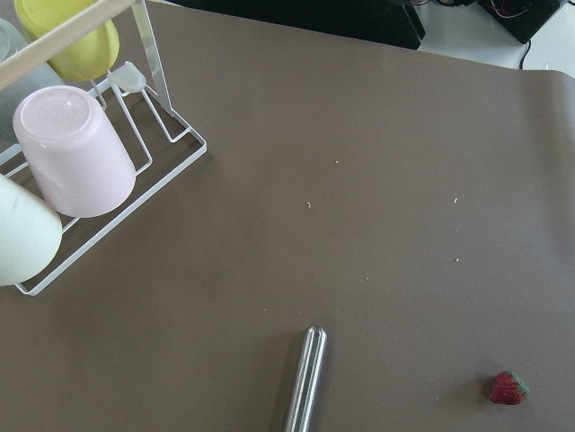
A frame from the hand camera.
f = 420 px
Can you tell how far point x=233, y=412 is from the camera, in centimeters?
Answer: 39.2cm
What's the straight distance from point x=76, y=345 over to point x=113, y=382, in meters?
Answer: 0.049m
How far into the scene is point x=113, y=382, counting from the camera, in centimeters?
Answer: 38.5cm
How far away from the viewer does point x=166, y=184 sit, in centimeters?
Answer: 44.7cm
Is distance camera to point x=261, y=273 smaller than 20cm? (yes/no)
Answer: No
